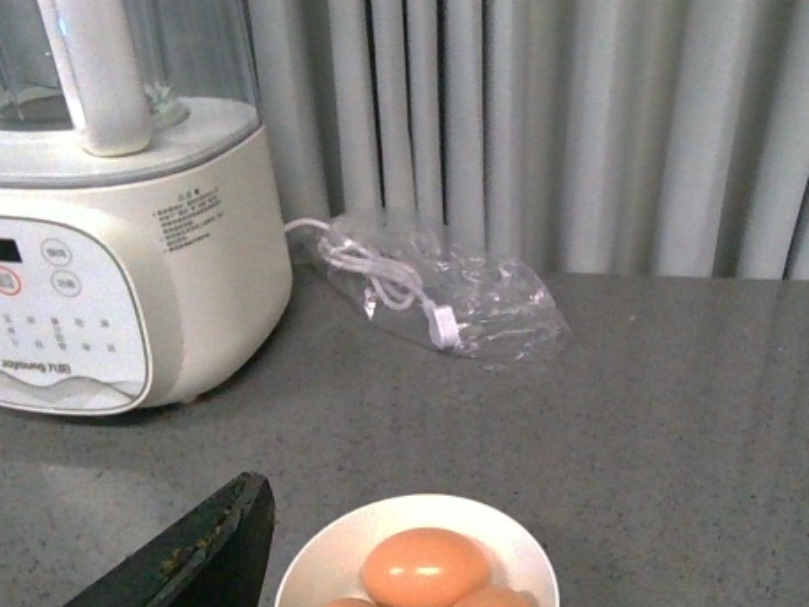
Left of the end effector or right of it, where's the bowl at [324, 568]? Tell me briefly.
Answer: From what I can see, left.
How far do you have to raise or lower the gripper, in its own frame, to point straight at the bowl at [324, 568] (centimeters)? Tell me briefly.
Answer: Shift 18.2 cm down.
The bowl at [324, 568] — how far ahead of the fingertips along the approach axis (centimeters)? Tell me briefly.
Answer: I'd say 14.9 cm.
